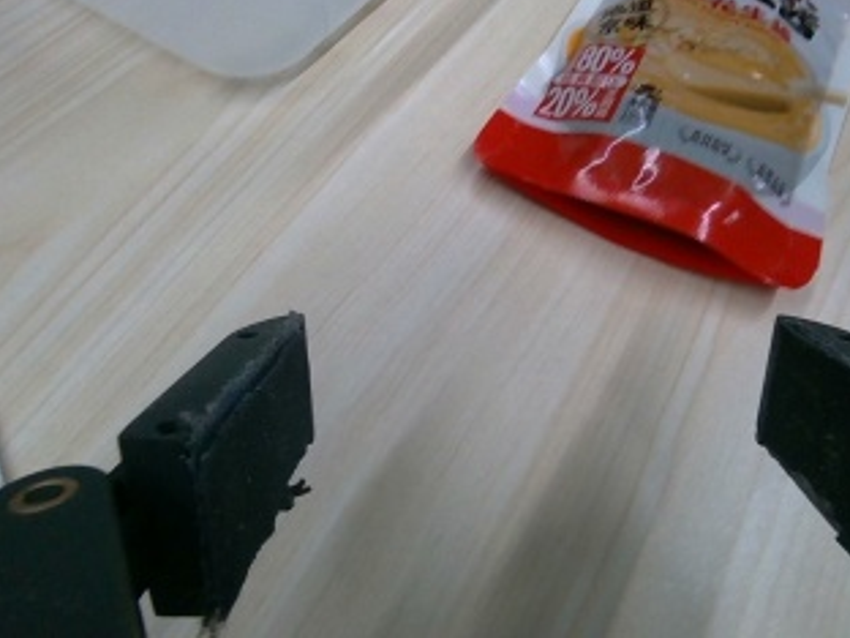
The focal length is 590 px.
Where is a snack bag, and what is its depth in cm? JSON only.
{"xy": [663, 129], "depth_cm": 15.3}
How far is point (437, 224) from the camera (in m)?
0.157
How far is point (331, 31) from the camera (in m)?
0.183
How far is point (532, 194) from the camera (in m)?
0.164
